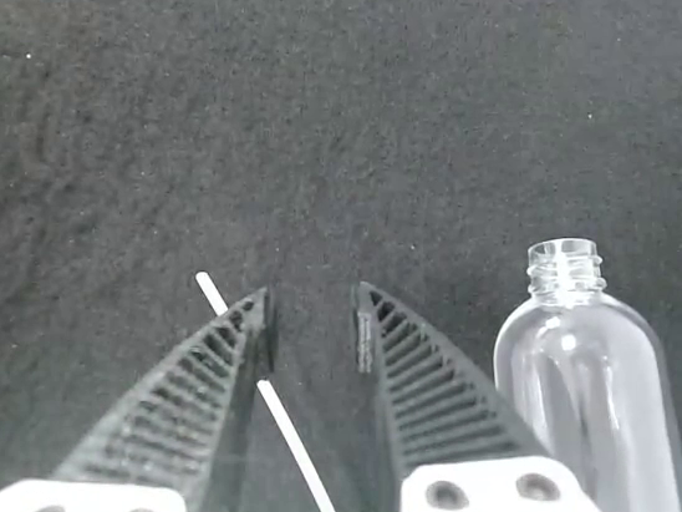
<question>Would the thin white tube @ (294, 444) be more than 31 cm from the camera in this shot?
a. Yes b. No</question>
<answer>b</answer>
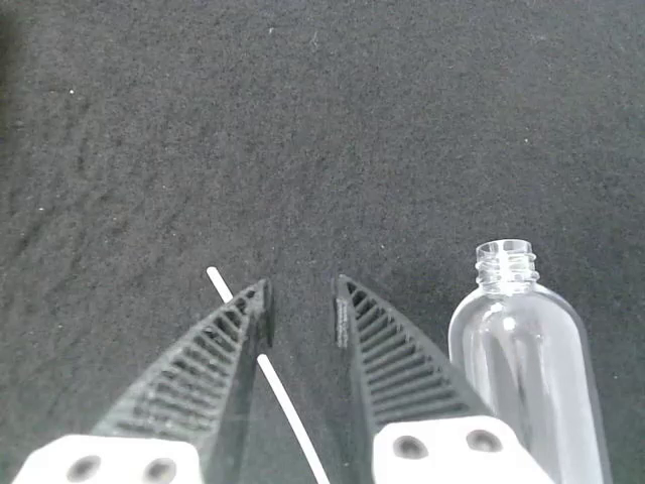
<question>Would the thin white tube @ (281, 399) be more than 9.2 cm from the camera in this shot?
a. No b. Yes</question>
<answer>b</answer>
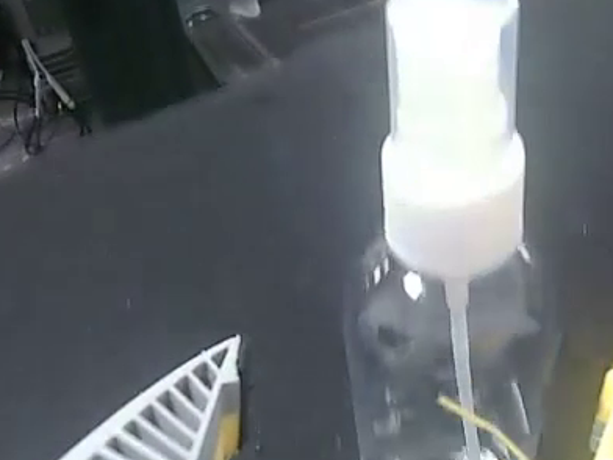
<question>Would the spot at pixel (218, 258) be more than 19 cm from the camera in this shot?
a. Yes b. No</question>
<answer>a</answer>
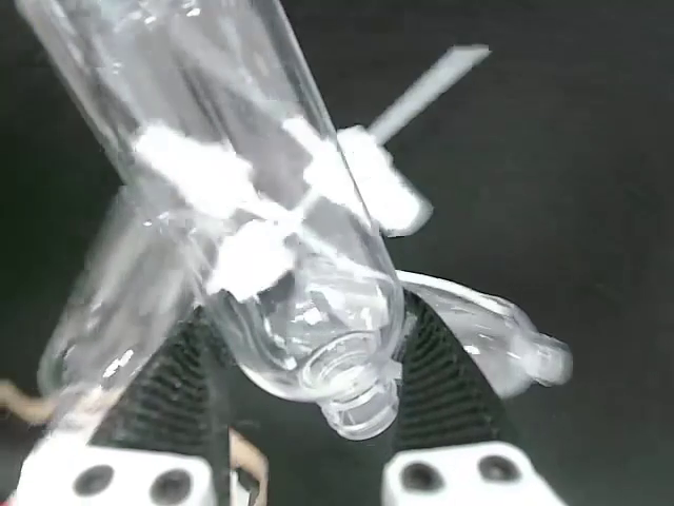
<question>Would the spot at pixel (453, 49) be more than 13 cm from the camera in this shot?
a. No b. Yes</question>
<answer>b</answer>
